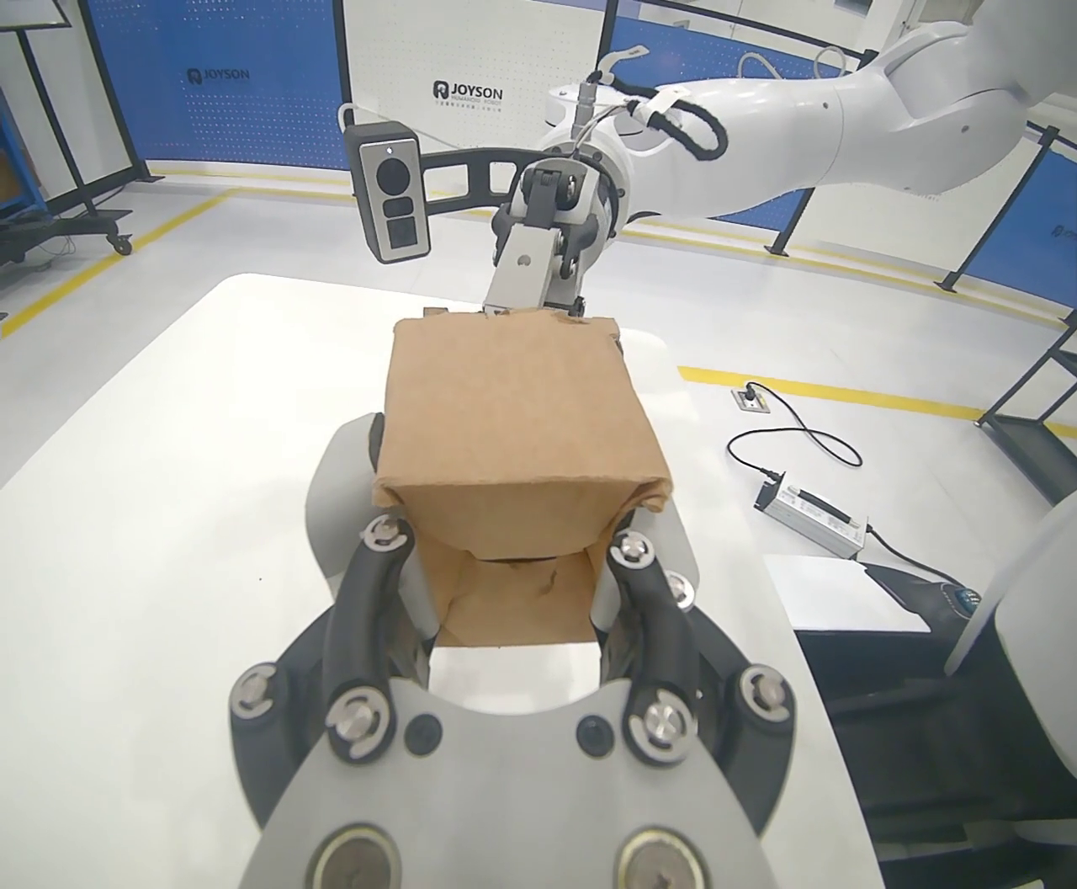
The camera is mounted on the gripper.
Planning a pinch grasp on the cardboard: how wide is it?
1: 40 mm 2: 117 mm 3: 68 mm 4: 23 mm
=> 3: 68 mm
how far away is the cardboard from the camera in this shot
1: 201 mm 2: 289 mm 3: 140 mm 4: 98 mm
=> 4: 98 mm
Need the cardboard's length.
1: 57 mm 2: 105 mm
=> 2: 105 mm
